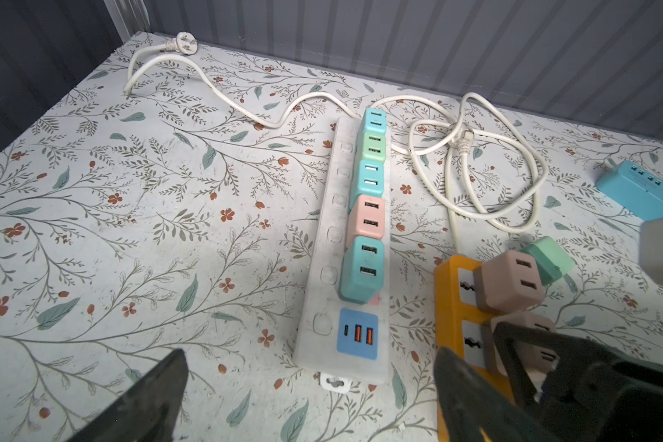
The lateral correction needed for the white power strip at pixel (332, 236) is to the right.
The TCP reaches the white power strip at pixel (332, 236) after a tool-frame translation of 0.9 inches right, 1.6 inches down and 6.2 inches forward.
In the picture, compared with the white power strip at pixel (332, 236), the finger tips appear lower.
